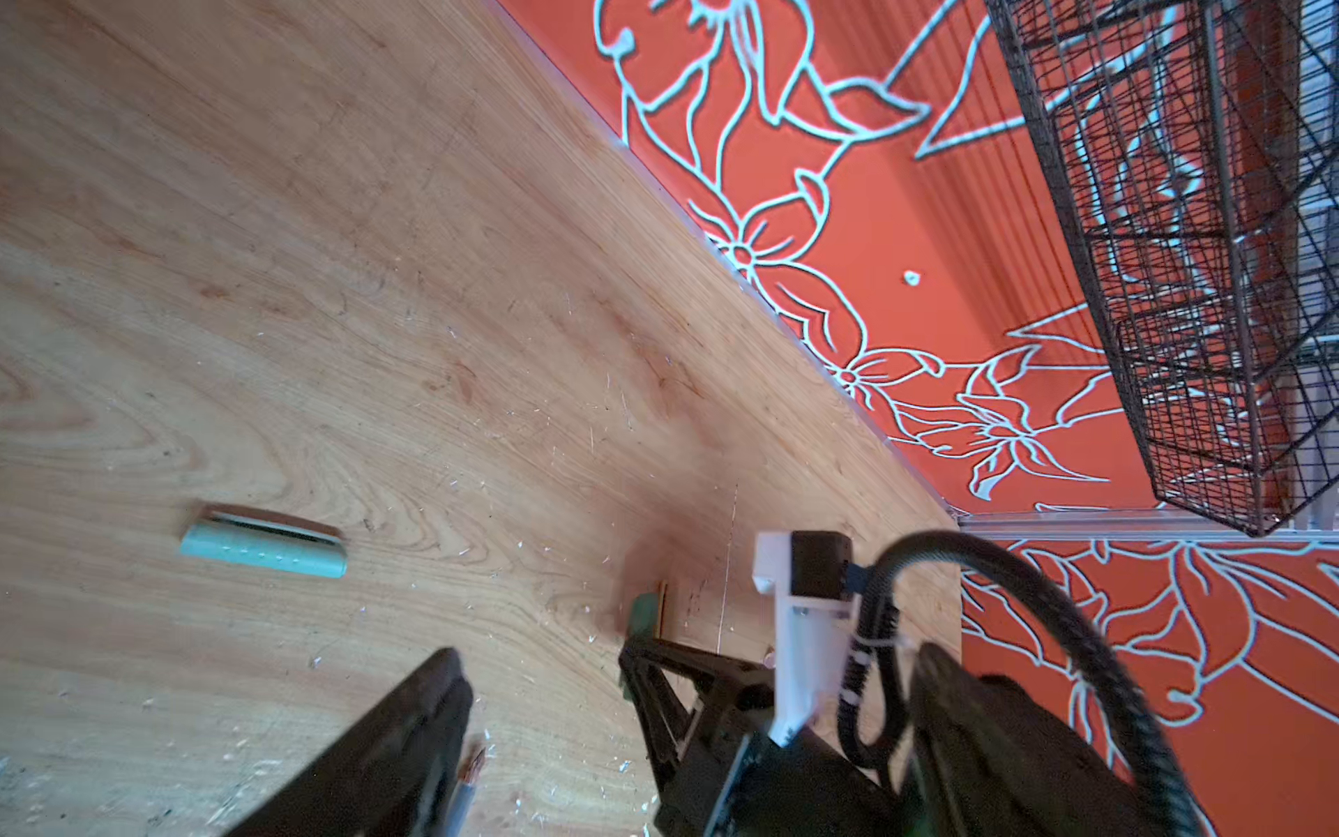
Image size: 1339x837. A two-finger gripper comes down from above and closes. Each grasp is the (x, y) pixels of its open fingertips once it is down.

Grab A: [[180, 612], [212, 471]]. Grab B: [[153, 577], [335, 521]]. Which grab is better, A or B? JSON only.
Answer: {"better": "A", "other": "slips"}

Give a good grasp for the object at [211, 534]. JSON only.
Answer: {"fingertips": [[250, 601], [287, 494]]}

